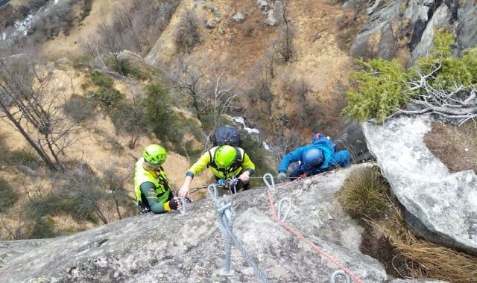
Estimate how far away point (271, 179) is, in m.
5.004
